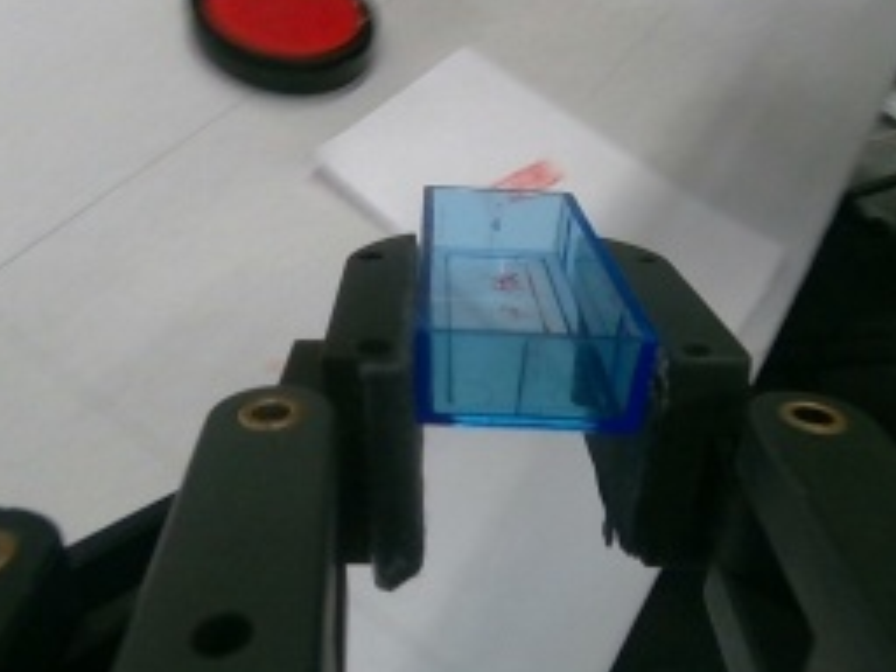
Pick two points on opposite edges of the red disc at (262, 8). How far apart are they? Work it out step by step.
Actual span ≈ 5.9 cm
Endpoints: (201, 8), (362, 8)
Apparent span = 362 - 201 = 161 px
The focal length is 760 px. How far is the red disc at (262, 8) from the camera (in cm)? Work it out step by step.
Depth = focal length * actual span / apparent span = 760 * 5.9 / 161 = 27.9 cm
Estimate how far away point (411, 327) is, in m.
0.088
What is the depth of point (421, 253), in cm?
10.4
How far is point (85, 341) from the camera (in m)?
0.208
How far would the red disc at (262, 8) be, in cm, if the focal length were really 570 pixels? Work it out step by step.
Depth = focal length * actual span / apparent span = 570 * 5.9 / 161 = 20.9 cm
